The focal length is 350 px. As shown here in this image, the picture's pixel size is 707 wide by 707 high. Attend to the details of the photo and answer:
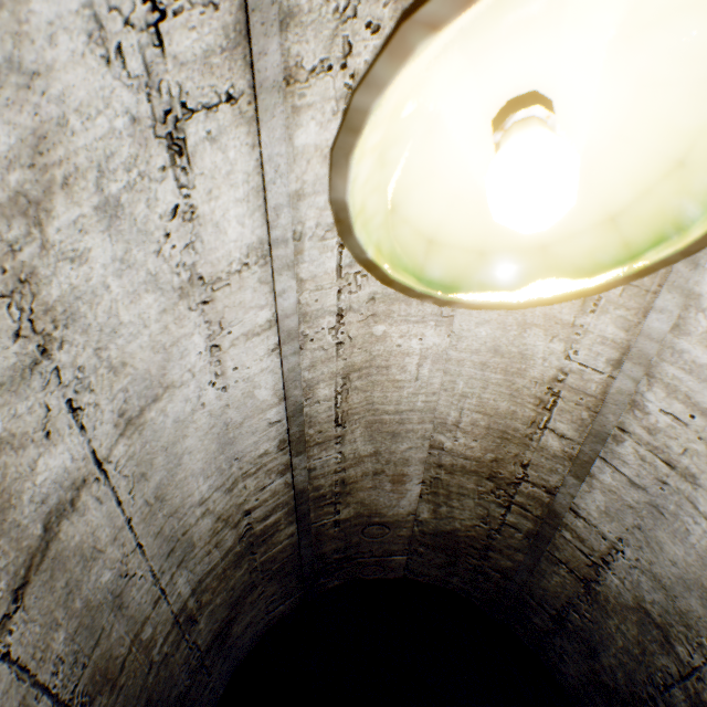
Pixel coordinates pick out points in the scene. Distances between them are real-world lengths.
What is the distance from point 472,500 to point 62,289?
1309 mm

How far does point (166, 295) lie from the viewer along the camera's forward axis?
27.5 inches

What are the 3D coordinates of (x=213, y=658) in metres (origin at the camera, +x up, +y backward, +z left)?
(-1.16, -1.34, 0.53)

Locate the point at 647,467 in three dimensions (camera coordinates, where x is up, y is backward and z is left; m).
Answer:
(-0.30, -0.93, -0.77)

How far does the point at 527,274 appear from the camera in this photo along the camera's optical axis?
1.97 feet

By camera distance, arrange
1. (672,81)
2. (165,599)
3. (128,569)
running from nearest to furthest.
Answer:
(672,81) < (128,569) < (165,599)

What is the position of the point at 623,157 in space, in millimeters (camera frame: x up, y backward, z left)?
(259, -468, -357)

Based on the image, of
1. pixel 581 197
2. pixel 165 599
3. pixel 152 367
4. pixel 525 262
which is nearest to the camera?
pixel 581 197

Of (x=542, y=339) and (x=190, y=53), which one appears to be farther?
(x=542, y=339)

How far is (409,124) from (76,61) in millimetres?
473

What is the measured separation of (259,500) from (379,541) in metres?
0.62

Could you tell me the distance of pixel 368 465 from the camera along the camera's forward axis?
4.01 feet

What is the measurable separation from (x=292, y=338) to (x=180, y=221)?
1.14 feet

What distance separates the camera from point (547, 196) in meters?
0.38

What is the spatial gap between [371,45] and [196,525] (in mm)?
1206

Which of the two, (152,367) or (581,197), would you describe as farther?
(152,367)

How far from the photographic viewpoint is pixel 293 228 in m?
0.76

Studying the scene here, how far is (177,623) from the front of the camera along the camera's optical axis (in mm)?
1091

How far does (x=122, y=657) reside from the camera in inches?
36.3

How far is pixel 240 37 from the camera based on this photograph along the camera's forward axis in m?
0.57

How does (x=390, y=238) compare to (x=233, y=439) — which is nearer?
(x=390, y=238)

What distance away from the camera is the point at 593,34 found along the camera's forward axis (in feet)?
1.20

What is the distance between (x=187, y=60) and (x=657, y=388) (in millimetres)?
1163
